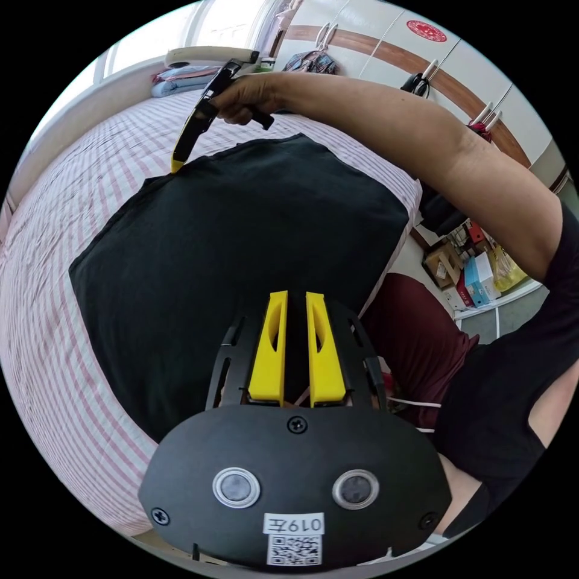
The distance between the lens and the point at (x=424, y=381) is 403 mm.
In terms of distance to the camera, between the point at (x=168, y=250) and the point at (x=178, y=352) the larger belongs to the point at (x=168, y=250).
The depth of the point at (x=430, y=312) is 415 mm.
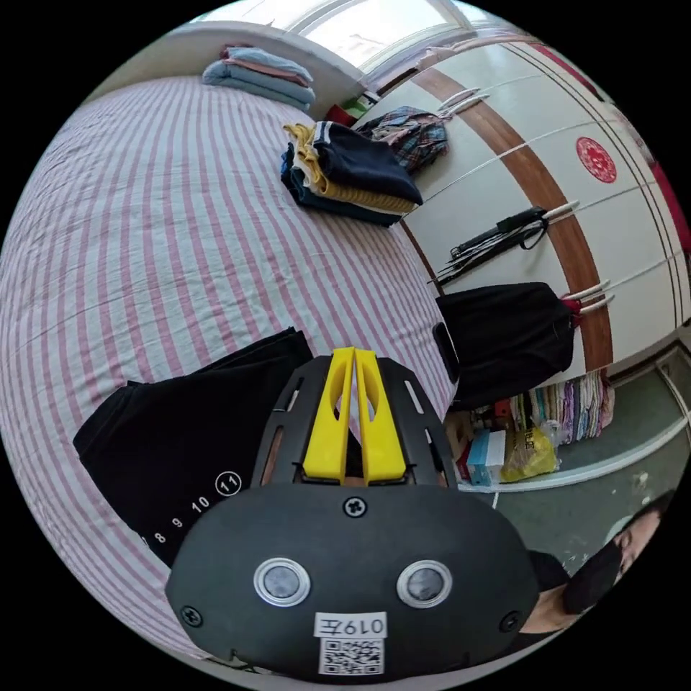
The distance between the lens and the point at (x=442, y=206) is 1473 mm.
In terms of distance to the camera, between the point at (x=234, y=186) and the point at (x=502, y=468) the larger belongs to the point at (x=502, y=468).
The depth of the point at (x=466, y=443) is 2120 mm.
